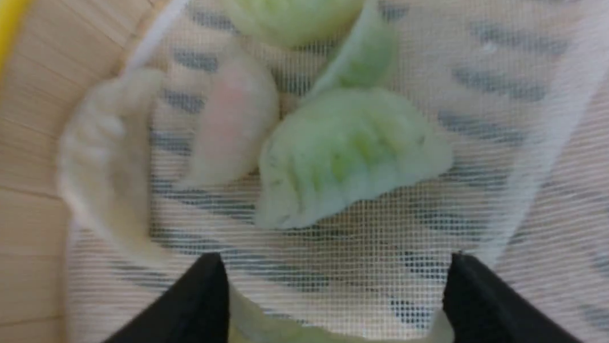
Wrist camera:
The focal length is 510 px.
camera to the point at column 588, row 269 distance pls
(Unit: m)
Roughly 0.138 metres from the viewpoint.

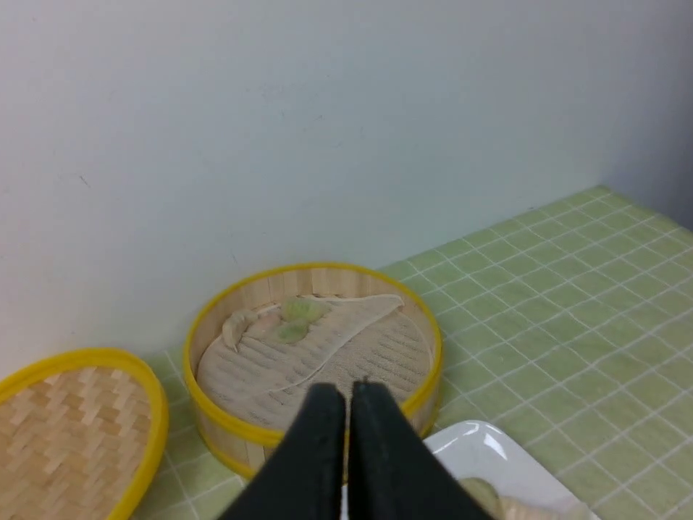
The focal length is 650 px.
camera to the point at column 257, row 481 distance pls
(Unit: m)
Roughly 0.082 metres from the viewpoint.

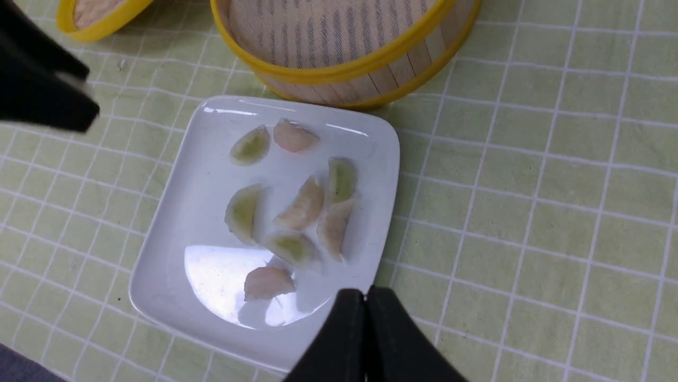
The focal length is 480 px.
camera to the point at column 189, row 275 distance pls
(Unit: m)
Roughly 0.466 metres from the viewpoint.

